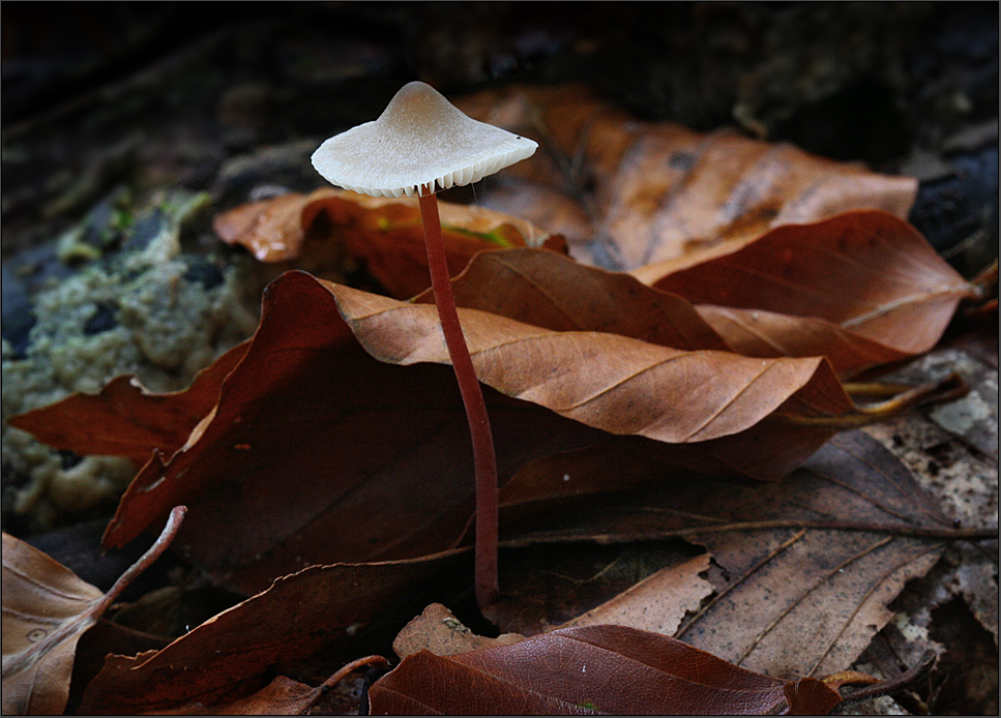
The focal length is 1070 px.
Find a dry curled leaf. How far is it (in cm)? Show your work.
Location: (425, 427)
Edges: (136, 479), (834, 381)
Size in pixels = √((834 - 136)² + (479 - 381)²) = 705 px
True size ≈ 7.3 cm
Distance from the camera = focal length × true size / size in pixels = 1070 × 7.3 / 705 = 11.1 cm
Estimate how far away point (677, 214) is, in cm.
16.4
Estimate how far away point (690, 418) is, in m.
0.107
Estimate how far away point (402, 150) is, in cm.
9.3
